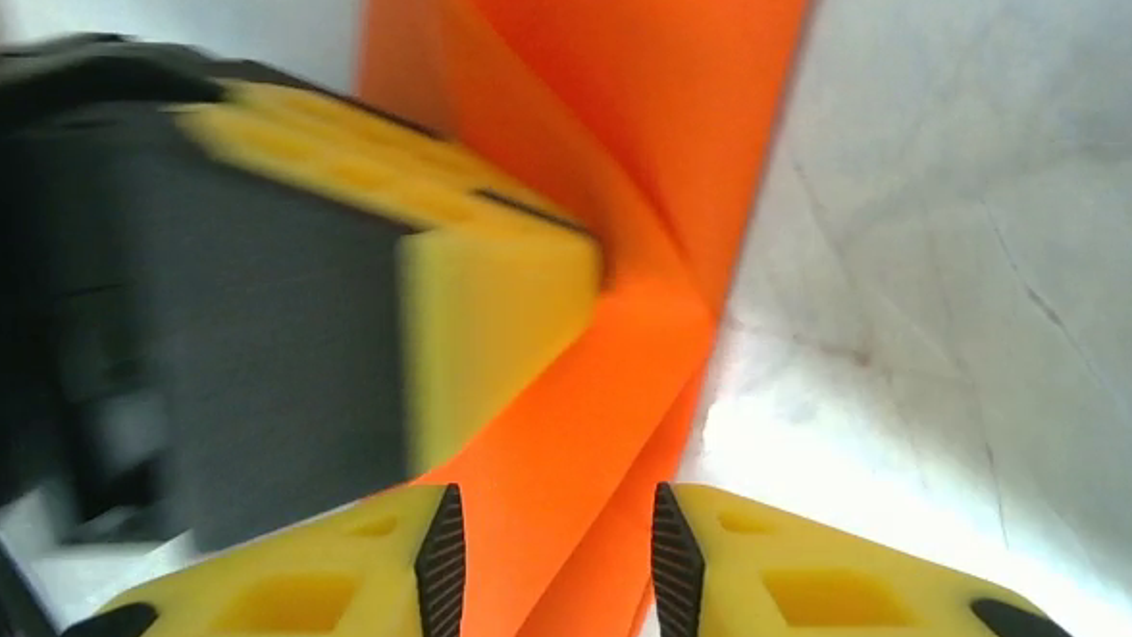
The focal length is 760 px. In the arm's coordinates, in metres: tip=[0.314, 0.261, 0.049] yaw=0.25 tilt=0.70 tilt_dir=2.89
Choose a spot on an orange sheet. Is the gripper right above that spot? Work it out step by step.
Orange sheet: pixel (603, 43)
Going straight down, the gripper lands at: (696, 422)
Error right in the picture ≈ -0.016 m
Error up in the picture ≈ 0.062 m
Picture right, in the arm's axes = (cos(yaw), sin(yaw)) = (cos(0.25), sin(0.25)) = (0.969, 0.247)
Picture up, in the arm's axes = (-sin(yaw), cos(yaw)) = (-0.247, 0.969)
Move = error right × picture right + error up × picture up = -0.016 × (0.969, 0.247) + 0.062 × (-0.247, 0.969) = (-0.031, 0.056) m
Target = tip + move = (0.314, 0.261) + (-0.031, 0.056) = (0.283, 0.317) m
Length of the move = √((-0.031)² + 0.056²) = 0.064 m
Lined up (within 0.02 m)? 0.064 ≥ 0.02, so no
